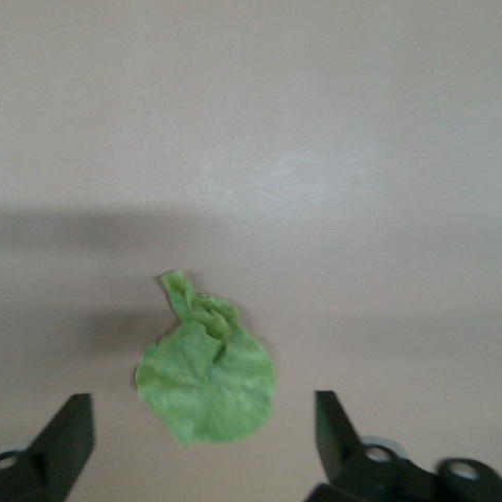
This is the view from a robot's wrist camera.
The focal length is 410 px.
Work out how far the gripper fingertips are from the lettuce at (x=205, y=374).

15.8 cm

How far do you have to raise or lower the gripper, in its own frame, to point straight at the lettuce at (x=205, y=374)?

down: 5.4 cm

